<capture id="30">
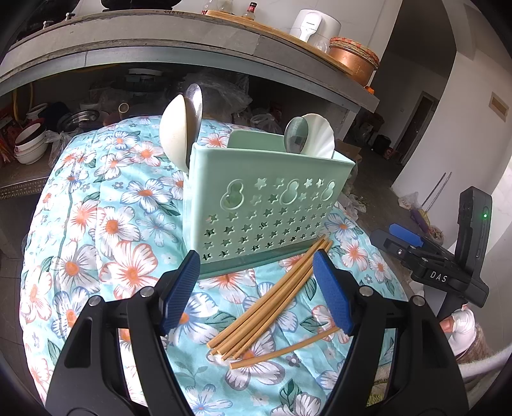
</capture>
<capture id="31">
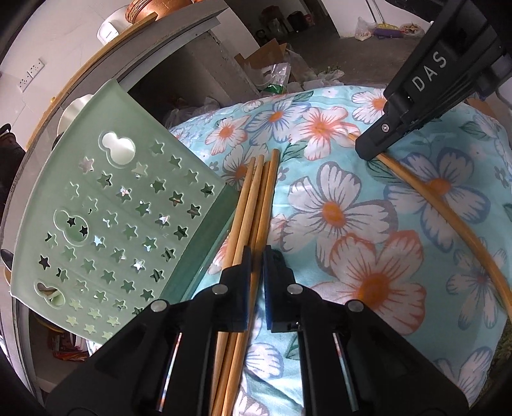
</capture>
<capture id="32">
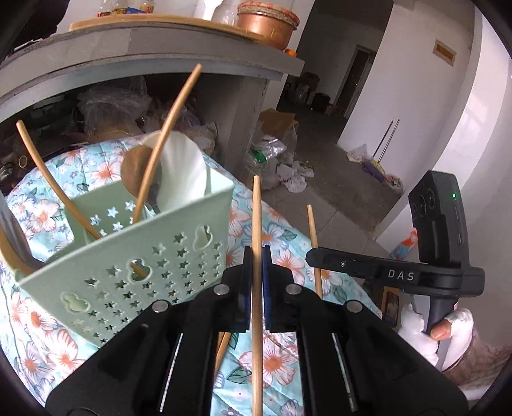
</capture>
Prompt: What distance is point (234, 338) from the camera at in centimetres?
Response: 19

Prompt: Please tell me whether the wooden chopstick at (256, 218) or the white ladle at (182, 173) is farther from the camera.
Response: white ladle

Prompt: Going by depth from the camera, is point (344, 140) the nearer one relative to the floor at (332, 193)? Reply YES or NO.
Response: NO

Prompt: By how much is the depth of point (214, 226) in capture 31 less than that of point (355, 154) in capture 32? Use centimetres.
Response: 213

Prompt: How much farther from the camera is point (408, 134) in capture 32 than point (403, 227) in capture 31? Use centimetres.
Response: 168

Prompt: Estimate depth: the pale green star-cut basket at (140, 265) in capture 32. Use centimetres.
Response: 12

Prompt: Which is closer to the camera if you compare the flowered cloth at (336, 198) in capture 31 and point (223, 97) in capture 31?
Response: flowered cloth at (336, 198) in capture 31

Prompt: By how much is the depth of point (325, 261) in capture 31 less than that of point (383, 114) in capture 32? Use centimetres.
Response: 181

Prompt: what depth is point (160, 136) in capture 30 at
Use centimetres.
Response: 14

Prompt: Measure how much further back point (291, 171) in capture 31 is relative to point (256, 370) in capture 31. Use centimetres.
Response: 7

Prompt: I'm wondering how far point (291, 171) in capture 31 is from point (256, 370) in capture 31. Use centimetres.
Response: 14

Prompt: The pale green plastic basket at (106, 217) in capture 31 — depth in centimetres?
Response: 10

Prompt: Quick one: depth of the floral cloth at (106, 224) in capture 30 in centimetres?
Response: 18

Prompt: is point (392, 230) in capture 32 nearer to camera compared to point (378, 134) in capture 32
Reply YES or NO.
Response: YES

